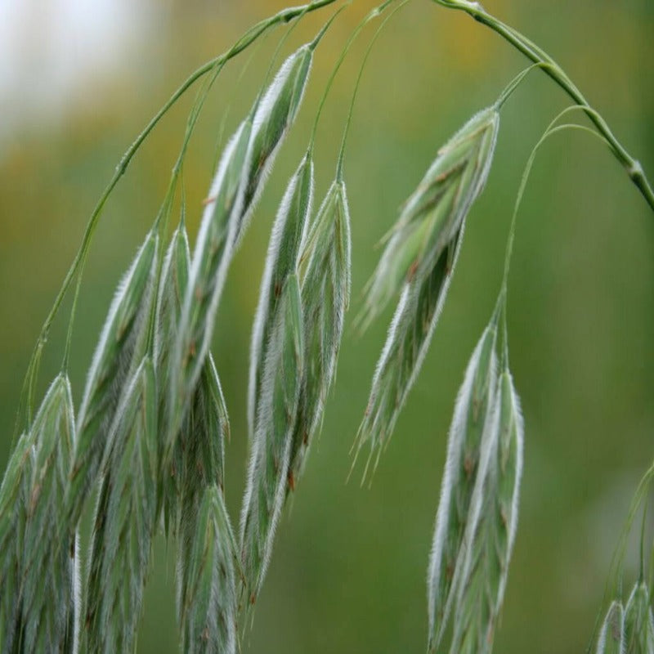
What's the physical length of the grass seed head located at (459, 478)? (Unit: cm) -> 2.6 cm.
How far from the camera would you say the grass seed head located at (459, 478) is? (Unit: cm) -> 11.1 cm.
